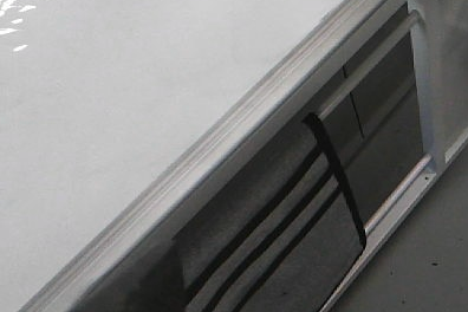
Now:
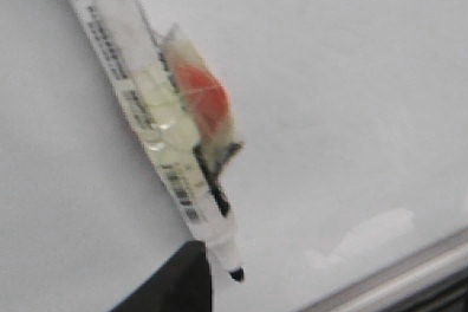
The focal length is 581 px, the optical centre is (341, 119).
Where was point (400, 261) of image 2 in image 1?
[159, 184]
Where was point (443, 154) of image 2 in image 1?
[149, 92]
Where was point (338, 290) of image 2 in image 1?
[116, 222]
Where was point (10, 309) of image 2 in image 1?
out of view
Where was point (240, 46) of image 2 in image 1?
out of view
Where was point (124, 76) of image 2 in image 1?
out of view
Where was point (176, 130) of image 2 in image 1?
out of view
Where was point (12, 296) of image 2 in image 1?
out of view
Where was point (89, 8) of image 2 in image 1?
out of view
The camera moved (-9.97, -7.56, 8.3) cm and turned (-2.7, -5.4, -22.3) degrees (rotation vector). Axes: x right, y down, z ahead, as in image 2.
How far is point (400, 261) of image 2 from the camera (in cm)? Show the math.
Match in image 1: (159, 184)
Lens distortion: small
Corrected for the turn = (159, 184) rotated by (2.7, 5.4, 22.3) degrees = (211, 94)
Shift in x = 211 - 400 = -189 px
Pixels from centre = 211 - 341 = -130 px
Depth = (focal length · move right - pixels from centre · move ahead) / shift = (581 · (-9.97) - (-130) · 8.3) / (-189) = (-5792.57 - (-1079)) / (-189) = -4713.57 / (-189) = 24.9 cm
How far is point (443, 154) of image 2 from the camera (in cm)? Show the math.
Match in image 1: (149, 92)
Lens distortion: small
Corrected for the turn = (149, 92) rotated by (2.7, 5.4, 22.3) degrees = (235, 7)
Shift in x = 235 - 443 = -208 px
Pixels from centre = 235 - 341 = -106 px
Depth = (focal length · move right - pixels from centre · move ahead) / shift = (581 · (-9.97) - (-106) · 8.3) / (-208) = (-5792.57 - (-879.8)) / (-208) = -4912.77 / (-208) = 23.6 cm
